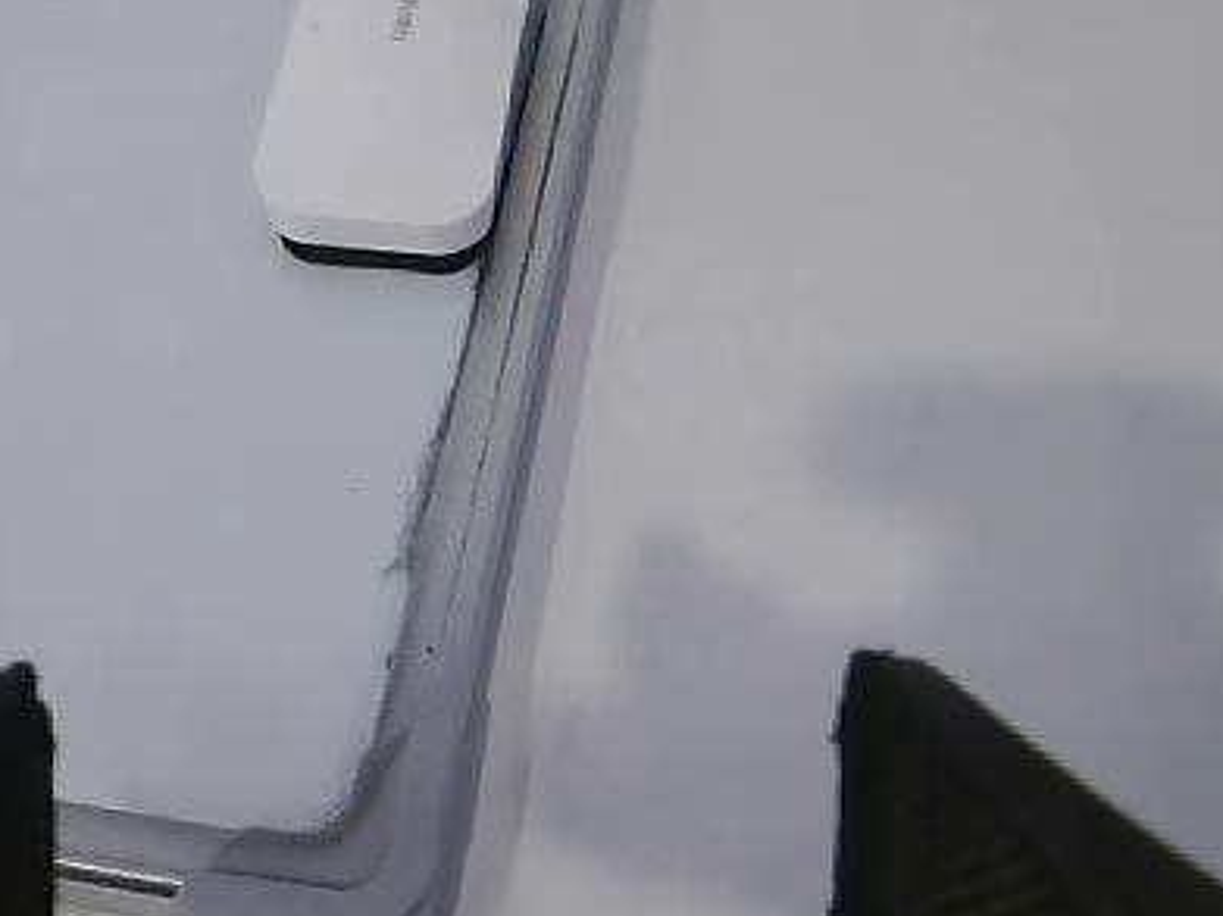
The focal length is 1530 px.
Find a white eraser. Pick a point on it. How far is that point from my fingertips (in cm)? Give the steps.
Where the fingertips would meet: at (436, 758), depth ≈ 12.1 cm
White eraser: at (392, 101), depth ≈ 40.8 cm
Ahead = object depth − fingertip depth = 40.8 − 12.1 = 28.7 cm
Right of the fingertips ≈ -1.5 cm
Down from the fingertips ≈ -11.5 cm
Total distance = √(ahead² + right² + down²) = √(28.7² + (-1.5)² + (-11.5)²) = 31.0 cm
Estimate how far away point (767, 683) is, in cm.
34.4
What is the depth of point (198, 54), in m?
0.46
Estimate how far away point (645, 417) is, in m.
0.39
